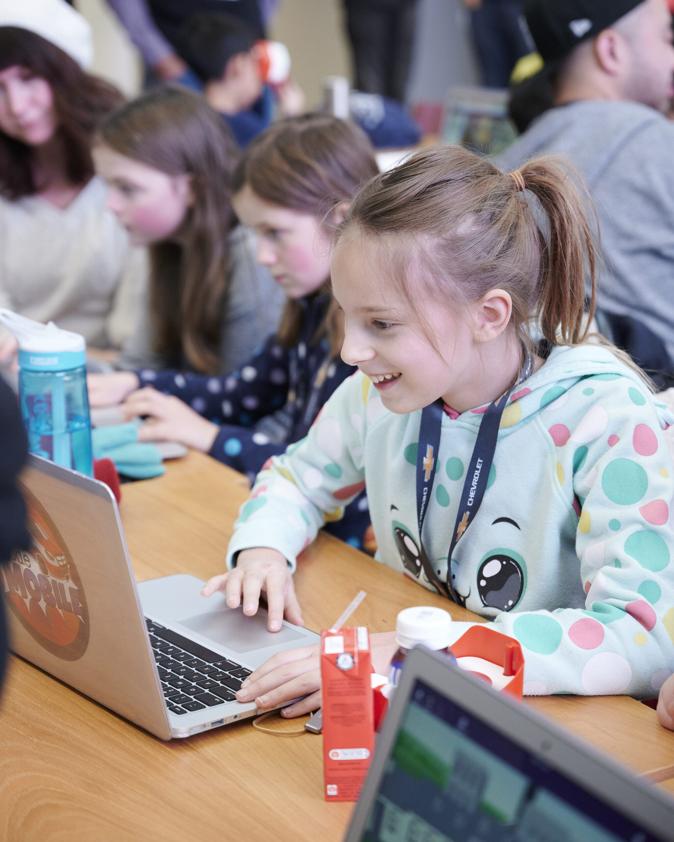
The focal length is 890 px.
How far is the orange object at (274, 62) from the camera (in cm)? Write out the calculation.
Edges: (272, 40), (272, 85)
Physical size: about 18.1 cm
Size in the image = 85 - 40 = 45 px
Distance = focal length * physical size / size in the image = 890 * 18.1 / 45 = 358.0 cm
